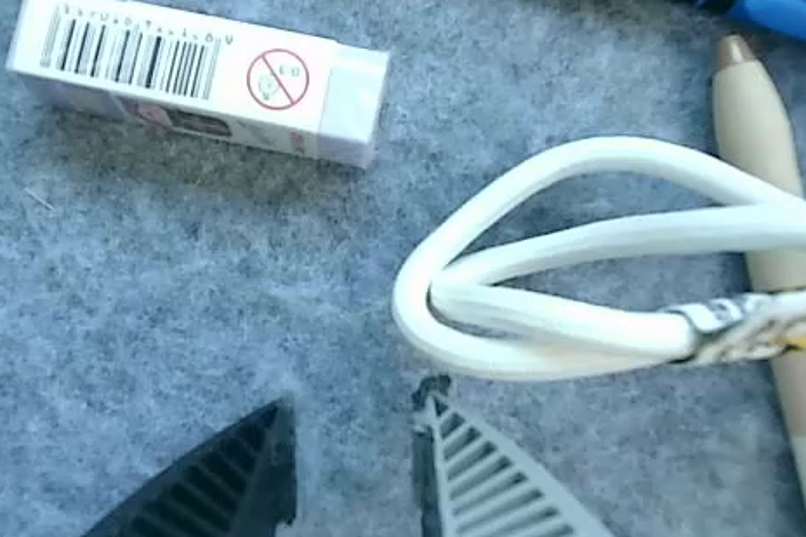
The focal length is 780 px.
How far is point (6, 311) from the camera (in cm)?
13.7
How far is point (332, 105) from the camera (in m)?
0.123
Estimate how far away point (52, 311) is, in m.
0.137
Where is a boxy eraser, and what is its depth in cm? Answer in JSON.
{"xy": [197, 75], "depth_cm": 12.3}
